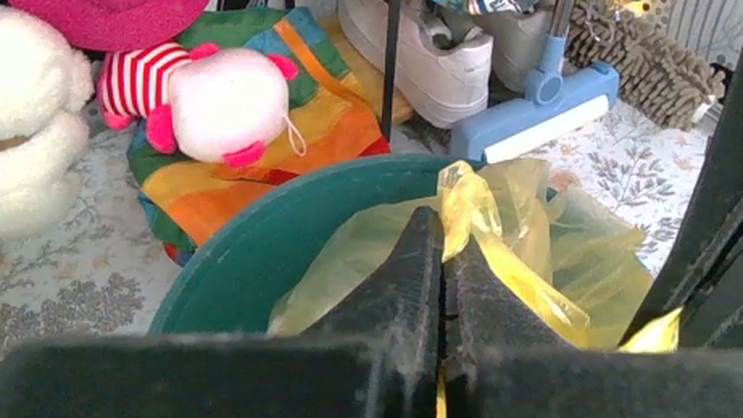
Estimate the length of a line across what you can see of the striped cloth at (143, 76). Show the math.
Actual span: about 5.9 cm
Edge pixels: (139, 51), (150, 111)
Apparent span = sqrt((150 - 139)^2 + (111 - 51)^2) = 61 px
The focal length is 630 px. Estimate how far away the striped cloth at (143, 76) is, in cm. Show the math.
Depth = focal length * actual span / apparent span = 630 * 5.9 / 61 = 60.9 cm
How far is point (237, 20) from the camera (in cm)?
69.5
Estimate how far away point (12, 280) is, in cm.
56.5
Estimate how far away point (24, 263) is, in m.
0.577
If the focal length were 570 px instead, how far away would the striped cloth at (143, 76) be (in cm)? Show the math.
Depth = focal length * actual span / apparent span = 570 * 5.9 / 61 = 55.1 cm
